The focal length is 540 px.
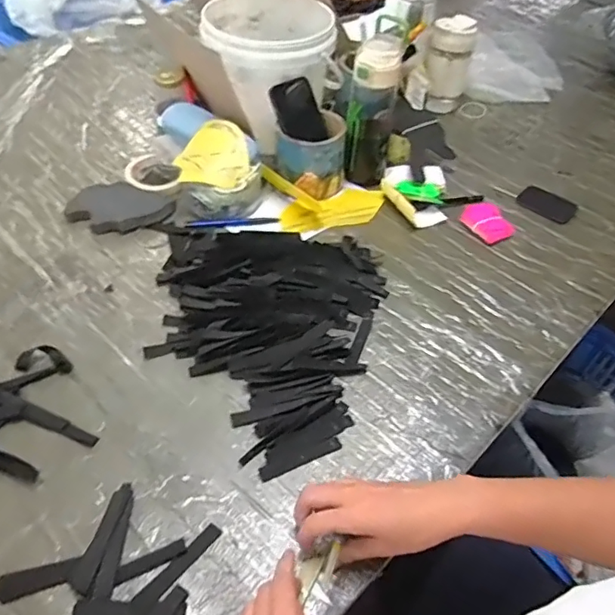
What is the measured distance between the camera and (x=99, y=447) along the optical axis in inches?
22.14

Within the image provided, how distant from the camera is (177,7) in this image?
1.30 meters

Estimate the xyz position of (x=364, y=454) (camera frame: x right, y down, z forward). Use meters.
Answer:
(0.060, 0.154, 0.567)

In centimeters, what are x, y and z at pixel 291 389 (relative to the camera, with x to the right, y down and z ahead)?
(-1.8, 9.3, 61.2)

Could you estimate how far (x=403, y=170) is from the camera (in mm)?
892

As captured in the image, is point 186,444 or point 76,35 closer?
point 186,444

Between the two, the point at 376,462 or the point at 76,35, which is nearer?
the point at 376,462

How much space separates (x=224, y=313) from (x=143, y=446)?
185 millimetres

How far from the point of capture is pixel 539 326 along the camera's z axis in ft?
2.28

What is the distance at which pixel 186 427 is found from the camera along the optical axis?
0.58 metres

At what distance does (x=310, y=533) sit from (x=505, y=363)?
0.33 m

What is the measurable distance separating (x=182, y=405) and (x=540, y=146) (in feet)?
2.64

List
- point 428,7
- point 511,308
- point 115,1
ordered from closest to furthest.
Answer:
1. point 511,308
2. point 428,7
3. point 115,1

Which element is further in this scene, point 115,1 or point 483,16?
point 115,1

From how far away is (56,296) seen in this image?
0.70 meters

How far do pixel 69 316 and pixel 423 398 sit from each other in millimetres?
444

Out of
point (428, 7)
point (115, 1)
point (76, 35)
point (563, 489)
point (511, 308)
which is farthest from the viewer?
point (115, 1)

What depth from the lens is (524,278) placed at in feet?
2.49

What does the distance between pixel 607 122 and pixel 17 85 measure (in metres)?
1.14

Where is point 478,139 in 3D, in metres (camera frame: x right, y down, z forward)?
(0.315, -0.309, 0.993)

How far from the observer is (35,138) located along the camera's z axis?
927 millimetres

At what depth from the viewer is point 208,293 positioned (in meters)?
0.69

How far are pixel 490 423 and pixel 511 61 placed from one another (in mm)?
956
